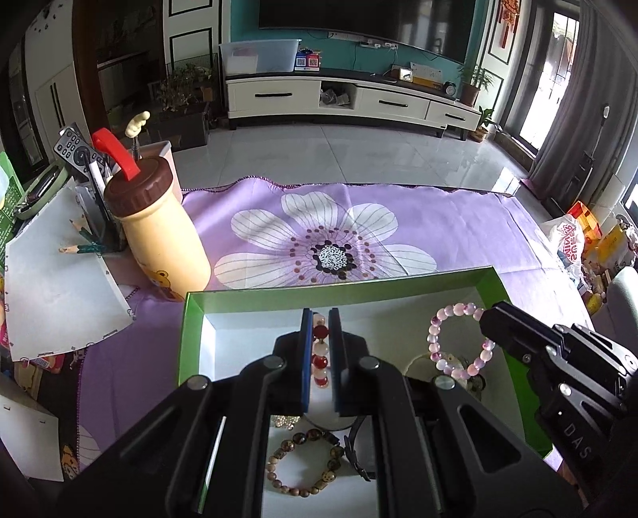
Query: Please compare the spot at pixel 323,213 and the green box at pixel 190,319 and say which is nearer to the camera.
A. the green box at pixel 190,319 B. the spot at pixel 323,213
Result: A.
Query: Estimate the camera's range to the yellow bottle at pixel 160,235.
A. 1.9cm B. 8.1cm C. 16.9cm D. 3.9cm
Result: C.
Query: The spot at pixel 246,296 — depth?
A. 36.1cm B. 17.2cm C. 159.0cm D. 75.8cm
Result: B.
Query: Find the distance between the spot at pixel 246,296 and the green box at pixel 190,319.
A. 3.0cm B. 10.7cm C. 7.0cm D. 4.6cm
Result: D.
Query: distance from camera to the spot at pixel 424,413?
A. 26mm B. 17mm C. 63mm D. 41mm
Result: C.
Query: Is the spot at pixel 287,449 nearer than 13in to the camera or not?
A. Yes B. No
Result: A.
